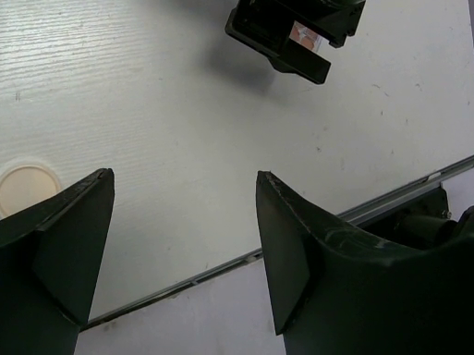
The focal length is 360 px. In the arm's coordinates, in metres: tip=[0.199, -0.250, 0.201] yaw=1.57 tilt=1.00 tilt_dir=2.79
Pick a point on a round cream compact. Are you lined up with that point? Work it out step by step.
Round cream compact: pixel (27, 189)
Where the gripper would land if lowered vertically: (90, 161)
Error right in the image ~ -0.051 m
Error up in the image ~ -0.022 m
Image right, in the arm's axes = (cos(yaw), sin(yaw)) = (cos(1.57), sin(1.57)) = (0.001, 1.000)
Image up, in the arm's axes = (-sin(yaw), cos(yaw)) = (-1.000, 0.001)
Move = error right * image right + error up * image up = -0.051 * (0.001, 1.000) + (-0.022) * (-1.000, 0.001) = (0.022, -0.051) m
New position = tip + move = (0.199, -0.250) + (0.022, -0.051) = (0.221, -0.301) m
Distance to move = sqrt(0.022**2 + (-0.051)**2) = 0.056 m
Lined up (within 0.02 m)? 0.056 >= 0.02, so no
